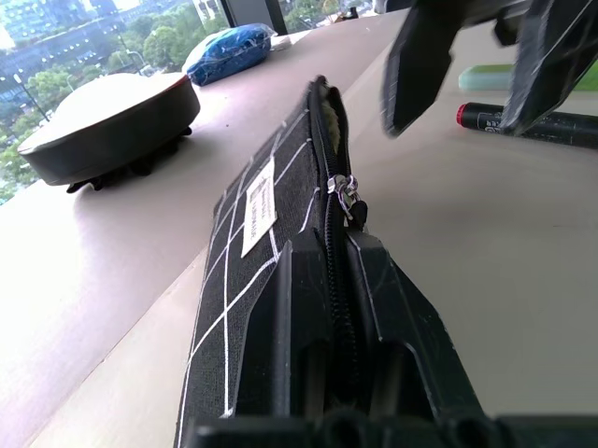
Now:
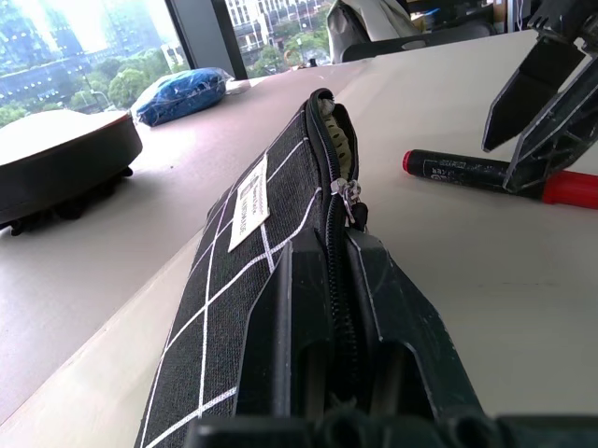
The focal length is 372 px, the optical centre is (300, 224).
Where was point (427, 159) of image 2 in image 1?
[482, 112]
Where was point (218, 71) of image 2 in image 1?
[262, 27]
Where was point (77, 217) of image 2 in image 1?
[147, 174]
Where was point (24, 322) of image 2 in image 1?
[124, 262]
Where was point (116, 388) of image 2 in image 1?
hidden
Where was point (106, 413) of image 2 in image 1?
hidden
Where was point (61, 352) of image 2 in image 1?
[161, 285]
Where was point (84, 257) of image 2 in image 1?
[162, 208]
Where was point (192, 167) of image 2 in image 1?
[248, 125]
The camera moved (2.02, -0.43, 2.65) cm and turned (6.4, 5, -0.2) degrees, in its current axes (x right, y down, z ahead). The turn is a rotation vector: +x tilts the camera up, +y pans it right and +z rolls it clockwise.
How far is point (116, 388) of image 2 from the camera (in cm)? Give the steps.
In image 1: hidden, so can't triangulate
Estimated depth ≈ 17.1 cm
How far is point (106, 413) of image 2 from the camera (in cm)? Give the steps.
In image 1: hidden, so can't triangulate
Estimated depth ≈ 16.2 cm
